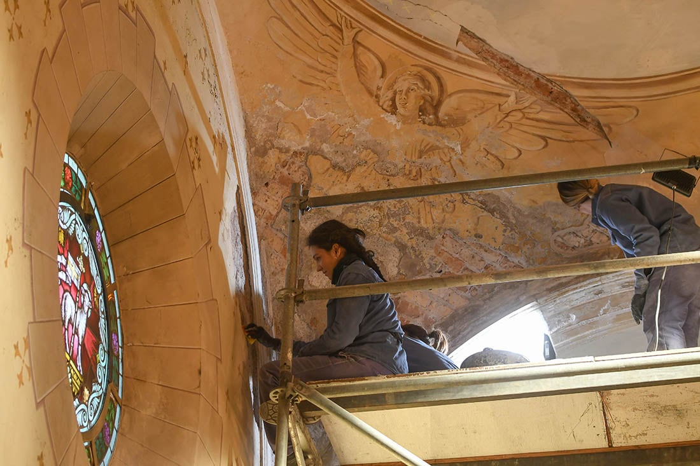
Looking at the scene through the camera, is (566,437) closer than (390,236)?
Yes

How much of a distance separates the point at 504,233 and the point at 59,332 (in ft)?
16.5

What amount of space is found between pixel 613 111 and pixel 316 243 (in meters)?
3.33

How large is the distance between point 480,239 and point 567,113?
131 centimetres

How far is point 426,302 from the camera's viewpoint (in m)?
7.30

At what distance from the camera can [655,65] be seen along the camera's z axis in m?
7.21

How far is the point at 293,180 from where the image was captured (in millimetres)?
6691

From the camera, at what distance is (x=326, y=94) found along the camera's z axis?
21.9ft

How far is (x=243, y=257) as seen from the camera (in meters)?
5.58

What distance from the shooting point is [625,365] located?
4.02 meters

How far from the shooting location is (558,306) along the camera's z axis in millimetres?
7707

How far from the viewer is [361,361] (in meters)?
4.75

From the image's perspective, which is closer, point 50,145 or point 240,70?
point 50,145

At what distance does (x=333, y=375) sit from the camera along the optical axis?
15.3ft

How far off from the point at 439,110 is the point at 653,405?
342 centimetres

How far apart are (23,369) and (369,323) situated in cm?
265

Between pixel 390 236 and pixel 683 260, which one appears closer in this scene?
pixel 683 260

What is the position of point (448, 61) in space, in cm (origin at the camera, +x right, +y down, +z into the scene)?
(82, -143, 697)

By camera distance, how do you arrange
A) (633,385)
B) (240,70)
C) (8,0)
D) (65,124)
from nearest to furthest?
1. (8,0)
2. (65,124)
3. (633,385)
4. (240,70)

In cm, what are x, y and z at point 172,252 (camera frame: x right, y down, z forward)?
(-93, 10, 438)

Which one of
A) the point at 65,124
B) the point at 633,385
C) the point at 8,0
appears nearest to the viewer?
the point at 8,0

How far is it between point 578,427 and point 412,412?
872 millimetres

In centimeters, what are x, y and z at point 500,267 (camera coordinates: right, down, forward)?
(132, 30, 734)
